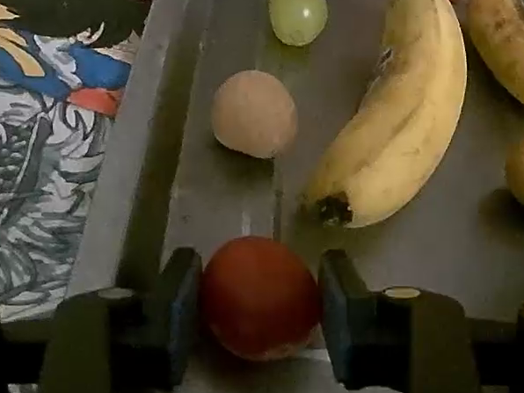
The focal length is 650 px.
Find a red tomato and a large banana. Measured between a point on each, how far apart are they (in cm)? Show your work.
Red tomato: at (259, 297), depth: about 13.4 cm
Large banana: at (400, 105), depth: about 20.1 cm
Difference across the image: about 6.0 cm
Depth difference = 20.1 - 13.4 = 6.7 cm
Total distance = sqrt(difference across the image^2 + depth difference^2) = sqrt(6.0^2 + 6.7^2) = 9.0 cm
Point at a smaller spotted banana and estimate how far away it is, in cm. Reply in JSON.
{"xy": [523, 40], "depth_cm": 26.0}
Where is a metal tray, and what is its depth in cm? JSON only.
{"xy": [158, 61], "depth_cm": 21.7}
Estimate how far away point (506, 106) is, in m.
0.265
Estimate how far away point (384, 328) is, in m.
0.104
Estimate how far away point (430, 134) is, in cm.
19.8
